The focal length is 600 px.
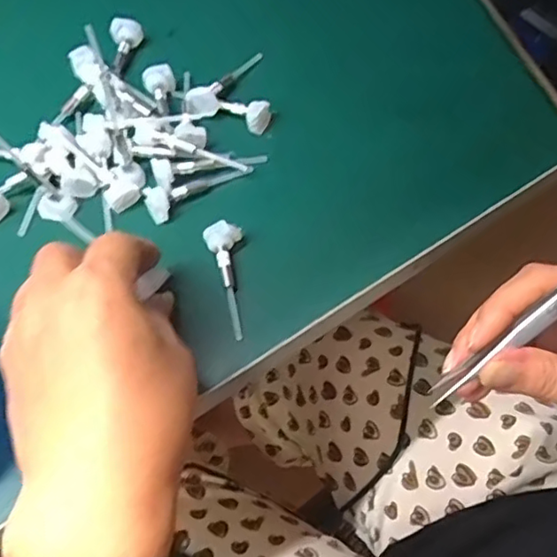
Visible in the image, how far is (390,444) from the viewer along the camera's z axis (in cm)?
51.2

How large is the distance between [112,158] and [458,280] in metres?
0.769

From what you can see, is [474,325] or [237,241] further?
[237,241]

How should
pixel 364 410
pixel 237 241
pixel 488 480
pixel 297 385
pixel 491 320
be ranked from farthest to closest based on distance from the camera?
pixel 297 385
pixel 364 410
pixel 488 480
pixel 237 241
pixel 491 320

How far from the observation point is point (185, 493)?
0.531 meters

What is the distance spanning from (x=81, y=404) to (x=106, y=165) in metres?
0.188

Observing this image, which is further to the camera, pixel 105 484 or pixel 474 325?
pixel 474 325

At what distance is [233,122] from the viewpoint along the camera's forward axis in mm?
387

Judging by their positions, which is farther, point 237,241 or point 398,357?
point 398,357

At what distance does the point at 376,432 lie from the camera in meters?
0.521

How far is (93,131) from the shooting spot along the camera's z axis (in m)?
0.370

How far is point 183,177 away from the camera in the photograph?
1.198 ft

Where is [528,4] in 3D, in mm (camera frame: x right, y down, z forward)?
(188, -205, 451)

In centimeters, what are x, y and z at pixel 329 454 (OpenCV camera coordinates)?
(4.8, 16.6, 55.1)

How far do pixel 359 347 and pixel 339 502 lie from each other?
14.5 centimetres

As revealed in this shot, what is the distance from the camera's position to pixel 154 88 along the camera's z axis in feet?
1.300

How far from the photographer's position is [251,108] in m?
0.379

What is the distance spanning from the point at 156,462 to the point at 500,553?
0.252 m

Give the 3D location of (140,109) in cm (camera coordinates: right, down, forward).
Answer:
(-8.3, -10.2, 38.9)

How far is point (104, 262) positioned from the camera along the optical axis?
244 mm

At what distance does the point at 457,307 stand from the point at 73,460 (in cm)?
95.2

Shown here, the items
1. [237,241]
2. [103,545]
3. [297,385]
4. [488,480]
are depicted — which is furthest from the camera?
[297,385]

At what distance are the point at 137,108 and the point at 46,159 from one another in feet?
0.212
